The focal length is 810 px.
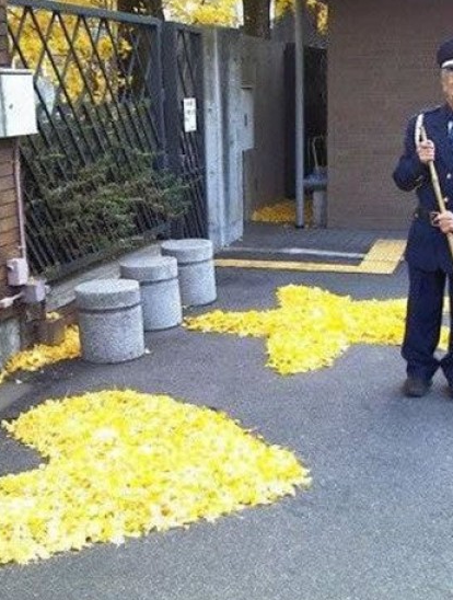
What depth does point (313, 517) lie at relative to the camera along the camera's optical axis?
319 centimetres

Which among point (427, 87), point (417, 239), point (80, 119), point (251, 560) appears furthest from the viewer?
point (427, 87)

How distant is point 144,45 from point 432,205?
13.1 ft

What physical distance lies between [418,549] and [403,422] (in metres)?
1.20

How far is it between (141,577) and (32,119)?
117 inches

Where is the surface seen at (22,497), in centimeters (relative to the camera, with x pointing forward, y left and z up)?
(329, 82, -79)

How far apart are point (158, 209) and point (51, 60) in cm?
167

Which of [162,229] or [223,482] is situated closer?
[223,482]

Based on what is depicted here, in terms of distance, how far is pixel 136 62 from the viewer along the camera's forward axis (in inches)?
286

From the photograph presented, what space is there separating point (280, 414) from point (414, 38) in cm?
615

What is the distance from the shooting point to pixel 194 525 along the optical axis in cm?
315

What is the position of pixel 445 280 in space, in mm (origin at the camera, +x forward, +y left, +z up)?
(4458, -1218, 106)

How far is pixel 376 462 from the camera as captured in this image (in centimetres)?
365

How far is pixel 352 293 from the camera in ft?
22.0

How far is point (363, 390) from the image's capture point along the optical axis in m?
4.55

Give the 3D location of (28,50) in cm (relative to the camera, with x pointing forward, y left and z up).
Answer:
(768, 186, 234)

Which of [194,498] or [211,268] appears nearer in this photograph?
[194,498]

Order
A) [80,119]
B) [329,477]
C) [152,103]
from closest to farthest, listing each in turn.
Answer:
1. [329,477]
2. [80,119]
3. [152,103]

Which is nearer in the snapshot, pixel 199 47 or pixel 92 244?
pixel 92 244

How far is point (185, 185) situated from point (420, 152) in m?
3.78

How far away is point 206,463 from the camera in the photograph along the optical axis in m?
3.54

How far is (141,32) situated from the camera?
7.29m

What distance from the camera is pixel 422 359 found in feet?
14.5
